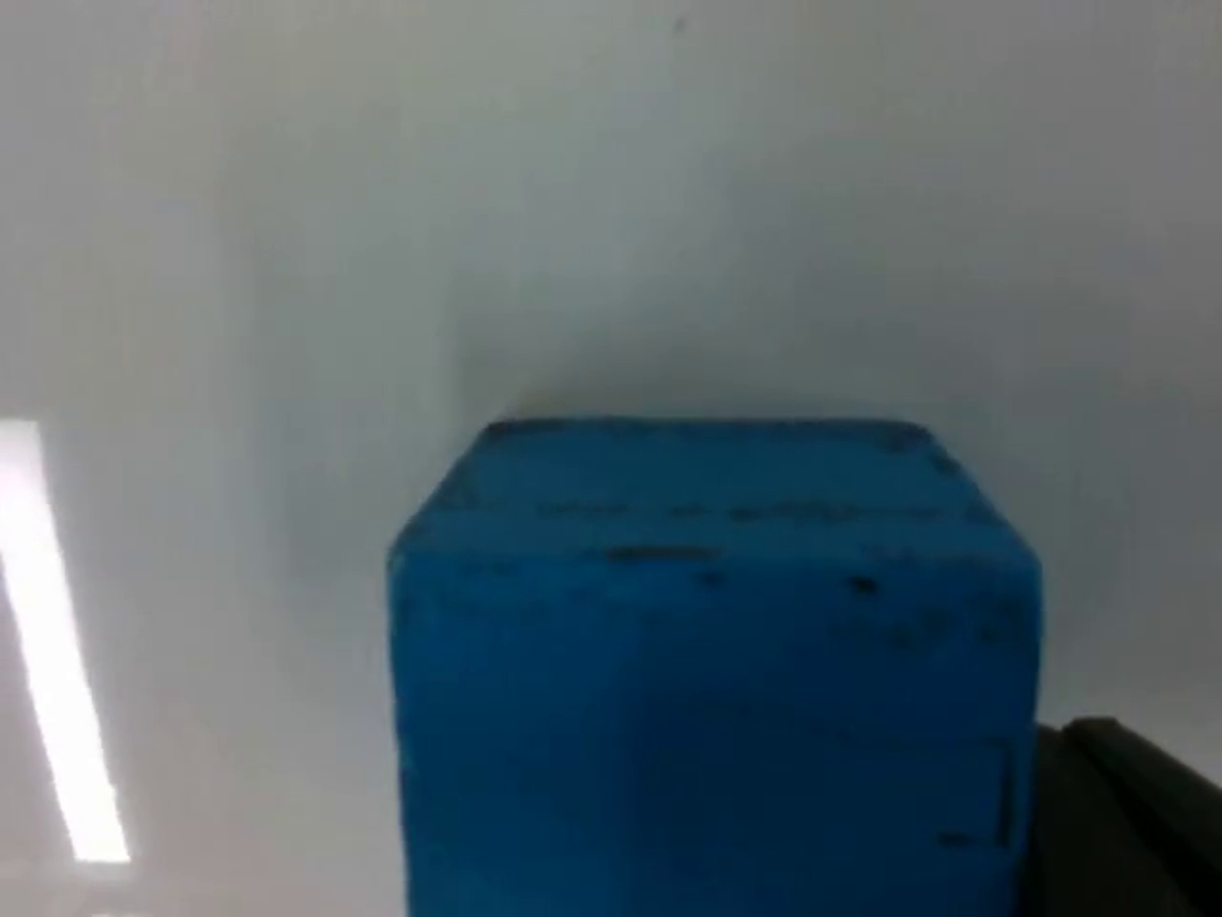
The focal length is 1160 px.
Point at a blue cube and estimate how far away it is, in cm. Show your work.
Pixel: (715, 667)
Endpoints: (392, 667), (1037, 667)
Apparent size = 1037 - 392 = 645 px
Actual size ≈ 4.9 cm
Depth = focal length · actual size / apparent size = 1160 · 4.9 / 645 = 8.8 cm
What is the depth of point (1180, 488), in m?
0.129
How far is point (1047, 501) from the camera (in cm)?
13.2
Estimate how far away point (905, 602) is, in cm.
8.7
